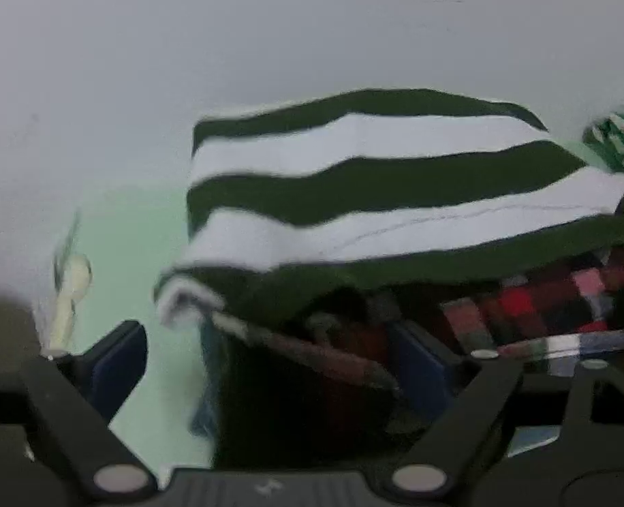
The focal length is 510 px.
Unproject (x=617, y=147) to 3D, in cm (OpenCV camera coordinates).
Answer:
(26.7, -8.5, 37.4)

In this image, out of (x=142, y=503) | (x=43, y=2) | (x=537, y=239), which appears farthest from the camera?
(x=43, y=2)

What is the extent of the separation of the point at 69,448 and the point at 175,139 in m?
0.309

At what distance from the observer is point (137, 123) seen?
1.085ft

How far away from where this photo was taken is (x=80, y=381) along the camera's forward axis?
0.099 m

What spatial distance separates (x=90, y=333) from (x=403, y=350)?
18.2cm

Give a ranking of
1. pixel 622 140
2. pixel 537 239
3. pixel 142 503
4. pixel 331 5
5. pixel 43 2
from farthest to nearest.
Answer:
1. pixel 622 140
2. pixel 331 5
3. pixel 43 2
4. pixel 537 239
5. pixel 142 503

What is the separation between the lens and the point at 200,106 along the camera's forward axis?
332 mm

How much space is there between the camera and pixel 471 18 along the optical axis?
1.045 ft

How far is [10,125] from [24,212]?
0.082 m

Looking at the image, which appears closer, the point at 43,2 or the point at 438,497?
the point at 438,497

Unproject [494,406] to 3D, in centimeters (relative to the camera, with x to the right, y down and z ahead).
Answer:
(3.2, 2.7, 8.2)

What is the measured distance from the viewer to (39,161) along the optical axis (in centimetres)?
33.4

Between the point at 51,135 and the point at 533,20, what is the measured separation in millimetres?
367

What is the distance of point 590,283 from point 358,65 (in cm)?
22.8

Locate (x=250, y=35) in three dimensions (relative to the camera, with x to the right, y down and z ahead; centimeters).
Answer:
(-3.9, -14.0, 30.2)

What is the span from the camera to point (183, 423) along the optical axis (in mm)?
221

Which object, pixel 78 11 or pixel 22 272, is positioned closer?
pixel 78 11

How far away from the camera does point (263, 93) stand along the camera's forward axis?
0.334 m

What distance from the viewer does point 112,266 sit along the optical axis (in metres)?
0.280

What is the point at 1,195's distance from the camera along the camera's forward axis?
34.7 centimetres

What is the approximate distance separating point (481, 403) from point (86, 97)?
0.317m

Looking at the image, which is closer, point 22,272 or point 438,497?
point 438,497
